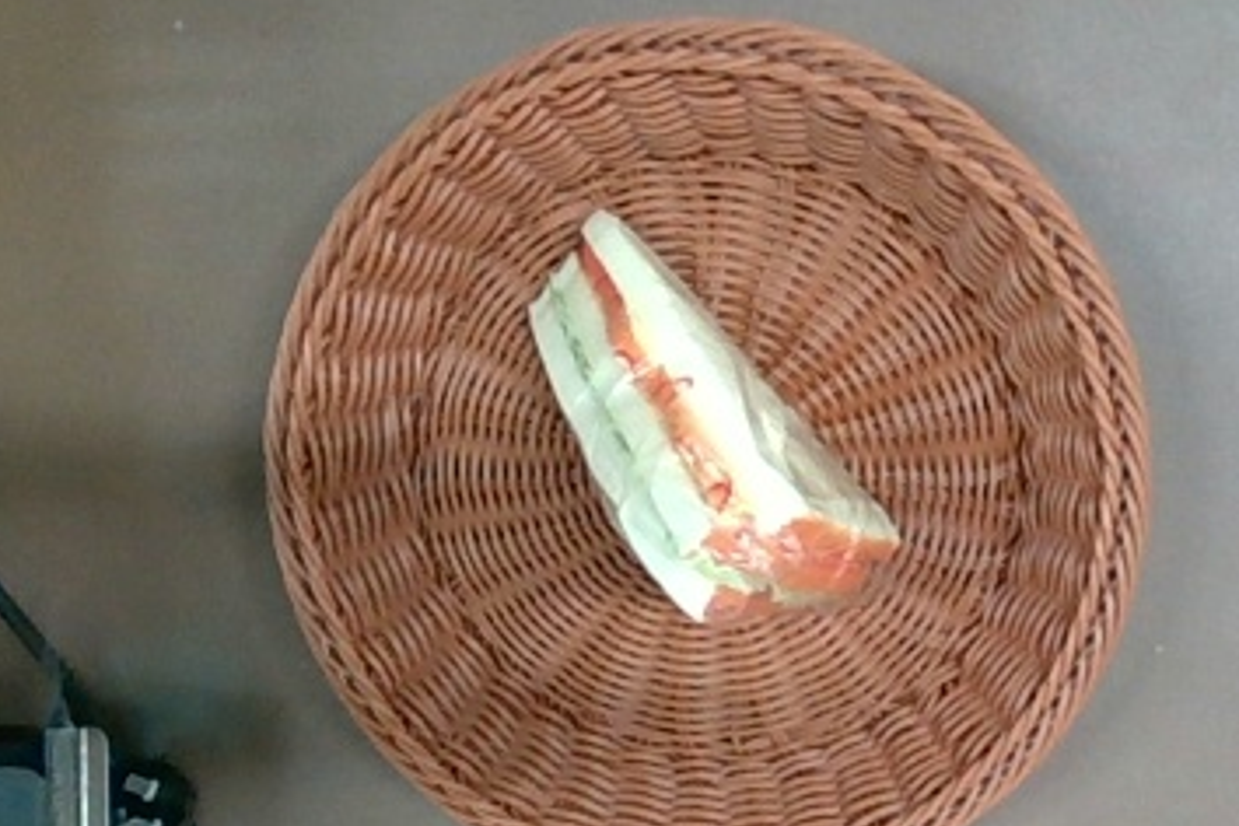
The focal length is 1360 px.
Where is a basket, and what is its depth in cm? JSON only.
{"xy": [446, 621], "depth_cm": 50.9}
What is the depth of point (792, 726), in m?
0.51
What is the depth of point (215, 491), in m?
0.52
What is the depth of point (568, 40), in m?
0.42
